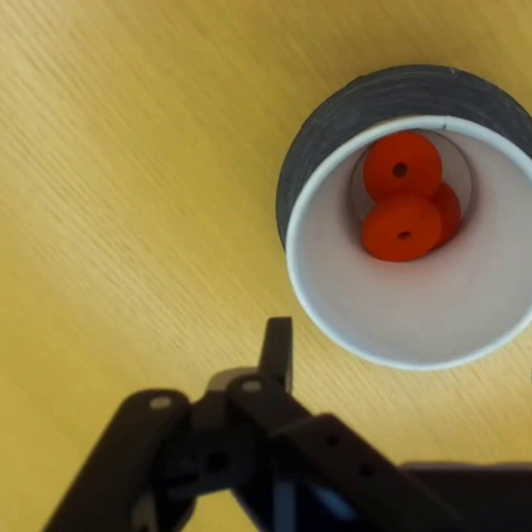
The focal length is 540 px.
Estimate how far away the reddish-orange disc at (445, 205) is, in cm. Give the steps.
Physical size ≈ 2.8 cm
Edges: (444, 182), (448, 240)
Apparent size = √((448 - 444)² + (240 - 182)²) = 58 px
Distance = focal length · physical size / apparent size = 540 · 2.8 / 58 = 26.1 cm
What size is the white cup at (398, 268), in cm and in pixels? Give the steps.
Physical size ≈ 8.7 cm
Edges: (330, 337), (519, 148)
Apparent size = √((519 - 330)² + (337 - 148)²) = 267 px
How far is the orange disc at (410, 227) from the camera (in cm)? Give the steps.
Physical size ≈ 3.5 cm
Edges: (362, 227), (441, 227)
Apparent size = 441 - 362 = 79 px
Distance = focal length · physical size / apparent size = 540 · 3.5 / 79 = 23.9 cm
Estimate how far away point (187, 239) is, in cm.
30.9
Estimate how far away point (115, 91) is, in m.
0.283
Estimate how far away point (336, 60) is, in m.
0.263
